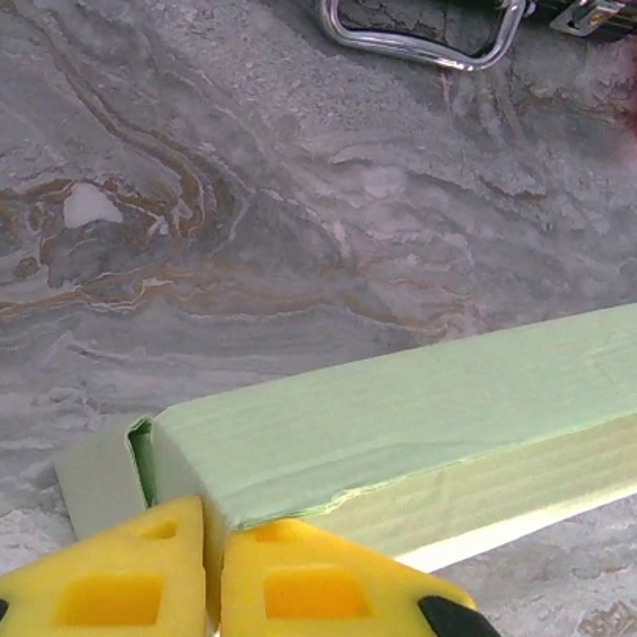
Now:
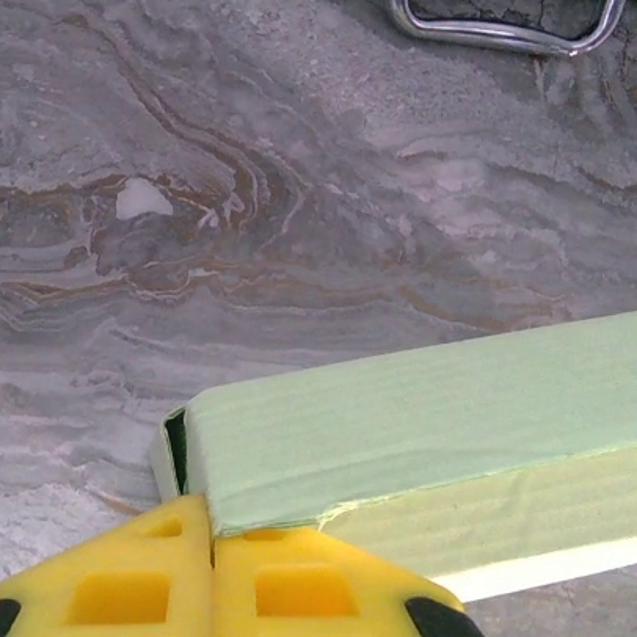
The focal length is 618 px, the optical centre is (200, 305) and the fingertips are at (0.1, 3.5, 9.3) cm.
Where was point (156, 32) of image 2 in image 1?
[91, 24]
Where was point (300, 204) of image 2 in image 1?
[245, 211]
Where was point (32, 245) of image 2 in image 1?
out of view
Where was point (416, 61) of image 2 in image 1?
[342, 69]
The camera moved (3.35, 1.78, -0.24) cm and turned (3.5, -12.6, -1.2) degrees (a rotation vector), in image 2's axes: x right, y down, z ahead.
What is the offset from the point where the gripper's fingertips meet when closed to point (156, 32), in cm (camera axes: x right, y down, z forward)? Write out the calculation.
Same point in image 1: (91, 24)
Lens distortion: small
With the camera's turn undone = (91, 24) rotated by (-3.5, 12.6, 1.2) degrees = (234, 71)
Disparity in x = 234 − 156 = 78 px
Pixels from centre = 234 − 200 = 34 px
Depth = (focal length × move right − pixels from centre × move ahead) / disparity = (618 × 3.35 − 34 × (-0.24)) / 78 = (2070.3 − (-8.16)) / 78 = 2078.46 / 78 = 26.6 cm
Right of the camera = (x − centre x) × depth / focal length = (156 − 200) × 26.6 / 618 = -1.9 cm
Down from the camera = (y − centre y) × depth / focal length = (32 − 305) × 26.6 / 618 = -11.8 cm
Offset = (right, down, depth) − fingertips = (-1.9, -11.8, 26.6) − (0.1, 3.5, 9.3) = (-2.0, -15.3, 17.3) cm
Between the fingers? no
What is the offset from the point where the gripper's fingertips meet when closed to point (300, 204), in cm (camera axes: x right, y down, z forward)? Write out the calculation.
Same point in image 1: (245, 211)
Lens distortion: small
With the camera's turn undone = (245, 211) rotated by (-3.5, 12.6, 1.2) degrees = (387, 249)
Disparity in x = 387 − 300 = 87 px
Pixels from centre = 387 − 200 = 187 px
Depth = (focal length × move right − pixels from centre × move ahead) / disparity = (618 × 3.35 − 187 × (-0.24)) / 87 = (2070.3 − (-44.88)) / 87 = 2115.18 / 87 = 24.3 cm
Right of the camera = (x − centre x) × depth / focal length = (300 − 200) × 24.3 / 618 = 3.9 cm
Down from the camera = (y − centre y) × depth / focal length = (204 − 305) × 24.3 / 618 = -4.0 cm
Offset = (right, down, depth) − fingertips = (3.9, -4.0, 24.3) − (0.1, 3.5, 9.3) = (3.8, -7.5, 15.0) cm
Between the fingers? no
